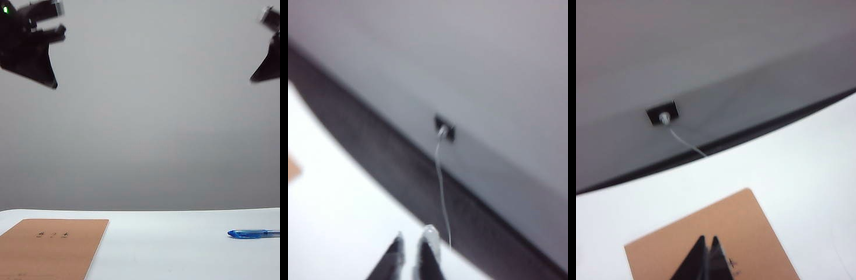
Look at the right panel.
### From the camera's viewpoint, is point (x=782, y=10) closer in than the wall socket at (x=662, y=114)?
Yes

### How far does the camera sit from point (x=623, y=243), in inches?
14.0 inches

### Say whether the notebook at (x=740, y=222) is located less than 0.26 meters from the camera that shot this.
No

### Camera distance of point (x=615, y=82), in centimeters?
68.3 centimeters

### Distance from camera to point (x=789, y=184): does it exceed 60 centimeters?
No

